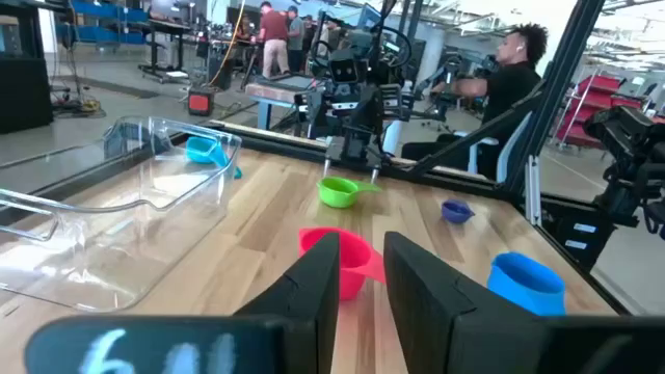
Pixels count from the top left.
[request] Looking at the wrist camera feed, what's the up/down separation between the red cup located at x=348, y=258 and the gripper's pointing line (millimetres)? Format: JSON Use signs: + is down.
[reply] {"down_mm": 146}
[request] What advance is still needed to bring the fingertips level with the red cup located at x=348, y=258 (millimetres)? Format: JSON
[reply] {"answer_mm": 234}
